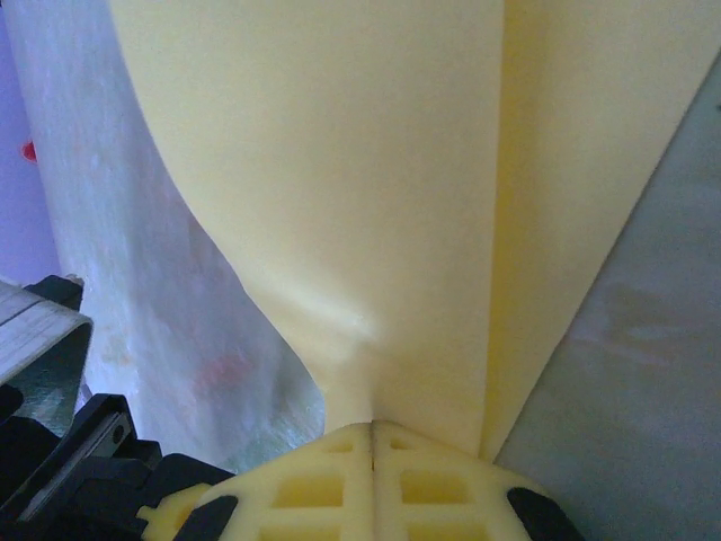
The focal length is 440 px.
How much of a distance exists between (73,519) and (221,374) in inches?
2.55

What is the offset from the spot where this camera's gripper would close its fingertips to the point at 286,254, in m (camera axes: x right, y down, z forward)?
(-0.020, -0.041, 0.013)

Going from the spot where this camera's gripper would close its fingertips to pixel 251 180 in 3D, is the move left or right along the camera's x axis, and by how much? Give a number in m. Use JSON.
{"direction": "left", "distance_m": 0.030}

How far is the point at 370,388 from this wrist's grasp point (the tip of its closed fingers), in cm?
1.1

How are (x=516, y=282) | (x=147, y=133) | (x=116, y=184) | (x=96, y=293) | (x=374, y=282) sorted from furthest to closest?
(x=96, y=293) → (x=116, y=184) → (x=147, y=133) → (x=374, y=282) → (x=516, y=282)

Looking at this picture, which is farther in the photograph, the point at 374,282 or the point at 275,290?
the point at 275,290

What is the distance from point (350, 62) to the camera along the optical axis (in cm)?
7.7

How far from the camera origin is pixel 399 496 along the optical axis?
63 mm

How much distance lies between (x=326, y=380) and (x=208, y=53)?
0.090m

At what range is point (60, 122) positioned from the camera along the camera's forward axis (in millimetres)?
324

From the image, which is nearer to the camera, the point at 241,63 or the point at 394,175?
the point at 394,175

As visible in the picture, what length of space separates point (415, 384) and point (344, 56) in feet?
0.201

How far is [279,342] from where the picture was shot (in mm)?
125

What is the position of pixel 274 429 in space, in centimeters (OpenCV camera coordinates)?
(-2.9, 5.1, 14.1)

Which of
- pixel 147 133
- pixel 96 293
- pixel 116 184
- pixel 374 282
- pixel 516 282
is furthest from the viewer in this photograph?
pixel 96 293

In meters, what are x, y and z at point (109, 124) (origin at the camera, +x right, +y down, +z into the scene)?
(-0.129, -0.074, 0.220)

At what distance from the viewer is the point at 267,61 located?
95 millimetres

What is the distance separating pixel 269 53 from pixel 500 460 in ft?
0.303

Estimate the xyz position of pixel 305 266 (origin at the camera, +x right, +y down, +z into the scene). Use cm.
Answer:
(-1.3, -0.1, 10.1)

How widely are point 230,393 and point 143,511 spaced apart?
5.4 cm

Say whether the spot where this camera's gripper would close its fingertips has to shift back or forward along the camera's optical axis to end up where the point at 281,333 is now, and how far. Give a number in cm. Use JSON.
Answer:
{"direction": "forward", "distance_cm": 2.6}

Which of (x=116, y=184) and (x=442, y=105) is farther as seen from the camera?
(x=116, y=184)

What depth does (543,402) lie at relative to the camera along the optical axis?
6.5cm

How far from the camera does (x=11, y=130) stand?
1.707 feet

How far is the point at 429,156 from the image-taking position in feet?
0.228

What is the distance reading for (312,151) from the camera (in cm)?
9.0

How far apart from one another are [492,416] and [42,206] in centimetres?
65.1
